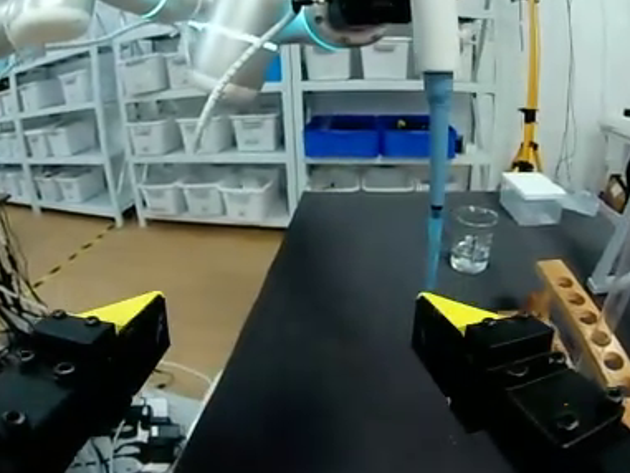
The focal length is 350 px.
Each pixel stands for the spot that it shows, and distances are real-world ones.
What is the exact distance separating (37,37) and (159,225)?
219.6 centimetres

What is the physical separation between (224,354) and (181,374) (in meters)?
0.199

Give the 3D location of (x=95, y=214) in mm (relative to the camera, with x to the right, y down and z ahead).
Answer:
(-1848, -120, 2532)

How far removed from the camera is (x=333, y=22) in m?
0.296

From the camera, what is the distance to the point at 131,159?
2127 mm

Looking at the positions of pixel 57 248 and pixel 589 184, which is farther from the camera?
pixel 589 184

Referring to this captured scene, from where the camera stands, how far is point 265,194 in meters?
2.117

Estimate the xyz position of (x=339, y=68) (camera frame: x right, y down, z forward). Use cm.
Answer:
(14.6, -91.1, 175.3)

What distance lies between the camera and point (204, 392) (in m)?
1.149

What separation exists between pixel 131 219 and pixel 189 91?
1.185 m

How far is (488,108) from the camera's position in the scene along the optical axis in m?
2.035

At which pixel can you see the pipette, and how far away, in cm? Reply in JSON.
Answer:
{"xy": [427, 5], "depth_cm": 14.0}

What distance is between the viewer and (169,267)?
190.4 centimetres

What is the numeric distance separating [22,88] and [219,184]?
81.59 inches

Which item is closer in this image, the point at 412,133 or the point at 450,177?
the point at 412,133

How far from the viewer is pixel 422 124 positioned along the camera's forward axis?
204.2 centimetres

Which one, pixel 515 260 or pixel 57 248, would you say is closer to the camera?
pixel 515 260

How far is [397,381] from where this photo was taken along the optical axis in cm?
32.3
